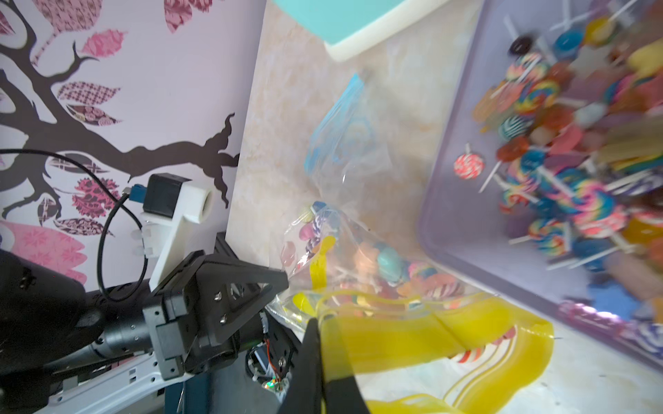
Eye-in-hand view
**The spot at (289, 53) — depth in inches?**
about 18.6 in

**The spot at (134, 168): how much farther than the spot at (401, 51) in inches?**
about 8.9 in

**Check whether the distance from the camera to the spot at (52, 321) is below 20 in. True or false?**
true

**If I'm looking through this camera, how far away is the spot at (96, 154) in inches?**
about 18.5 in

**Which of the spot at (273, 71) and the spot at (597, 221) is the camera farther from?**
the spot at (273, 71)

